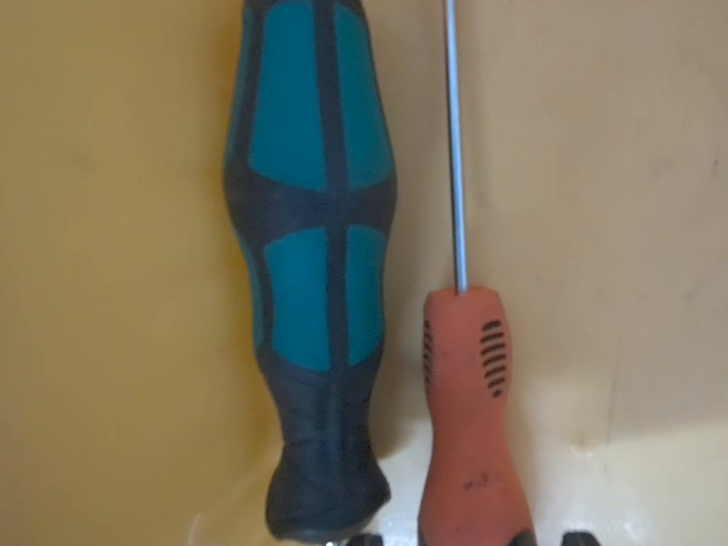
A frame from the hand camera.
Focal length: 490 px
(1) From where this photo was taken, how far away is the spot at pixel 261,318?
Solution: 95 millimetres from the camera.
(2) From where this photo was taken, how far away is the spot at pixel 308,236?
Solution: 87 millimetres from the camera.
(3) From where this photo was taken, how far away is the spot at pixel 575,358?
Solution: 100 millimetres from the camera.
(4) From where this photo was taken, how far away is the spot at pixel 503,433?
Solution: 92 millimetres from the camera.
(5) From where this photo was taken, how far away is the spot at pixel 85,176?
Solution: 77 millimetres from the camera.
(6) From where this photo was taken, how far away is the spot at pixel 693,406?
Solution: 94 millimetres from the camera.
